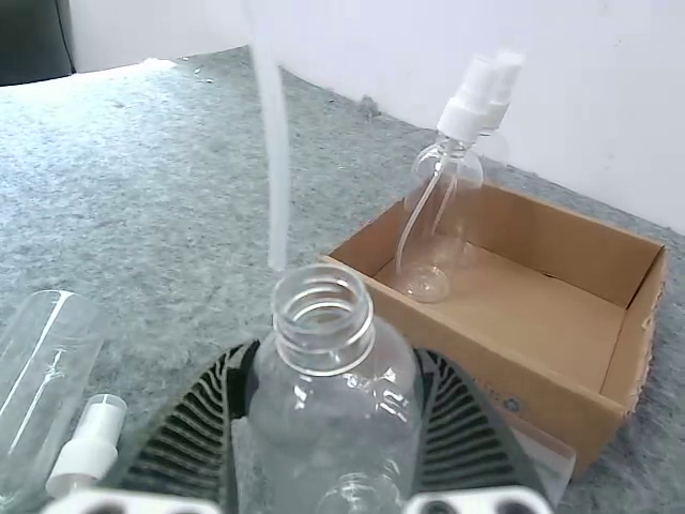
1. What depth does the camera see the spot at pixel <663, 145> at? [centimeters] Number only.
39.9
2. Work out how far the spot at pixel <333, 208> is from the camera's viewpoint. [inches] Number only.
15.6
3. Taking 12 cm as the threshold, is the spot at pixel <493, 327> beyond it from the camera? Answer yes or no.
yes
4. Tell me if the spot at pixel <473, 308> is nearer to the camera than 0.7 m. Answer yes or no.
yes
